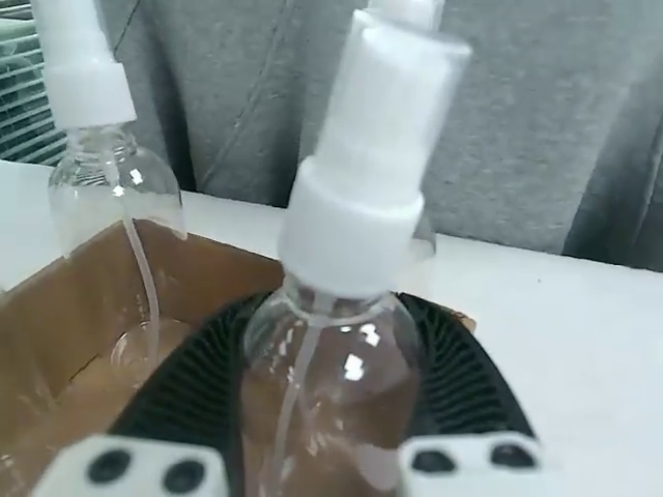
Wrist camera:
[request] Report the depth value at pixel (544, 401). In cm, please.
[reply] 24.0 centimeters
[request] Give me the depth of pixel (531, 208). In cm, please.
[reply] 35.7 centimeters
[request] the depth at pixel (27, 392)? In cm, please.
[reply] 20.2 centimeters
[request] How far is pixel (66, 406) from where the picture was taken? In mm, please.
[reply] 218 millimeters
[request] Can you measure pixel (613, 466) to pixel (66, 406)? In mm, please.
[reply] 253 millimeters
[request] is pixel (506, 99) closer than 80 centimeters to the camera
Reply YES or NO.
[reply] YES
